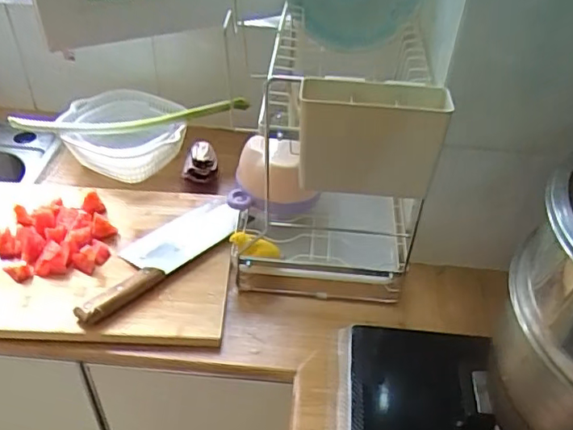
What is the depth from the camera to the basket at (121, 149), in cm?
98.2
